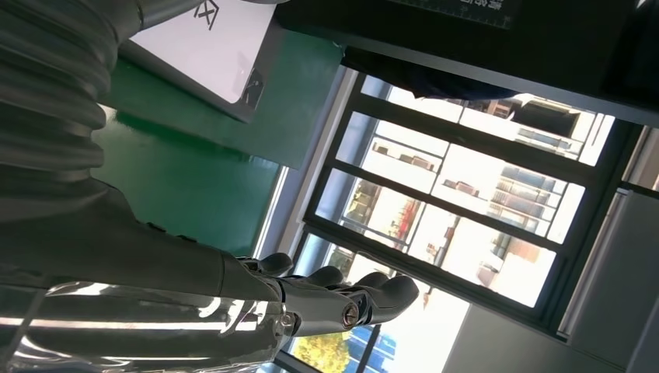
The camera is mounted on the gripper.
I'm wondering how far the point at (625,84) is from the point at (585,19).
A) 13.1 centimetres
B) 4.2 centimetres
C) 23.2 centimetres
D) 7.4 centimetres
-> D) 7.4 centimetres
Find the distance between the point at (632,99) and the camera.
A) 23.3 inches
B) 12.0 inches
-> B) 12.0 inches
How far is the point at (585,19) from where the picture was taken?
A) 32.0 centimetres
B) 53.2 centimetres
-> A) 32.0 centimetres
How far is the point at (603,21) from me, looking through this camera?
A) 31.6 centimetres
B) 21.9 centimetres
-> A) 31.6 centimetres
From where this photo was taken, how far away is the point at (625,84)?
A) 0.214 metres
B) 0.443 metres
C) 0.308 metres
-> C) 0.308 metres
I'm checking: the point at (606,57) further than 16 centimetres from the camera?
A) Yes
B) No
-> A) Yes
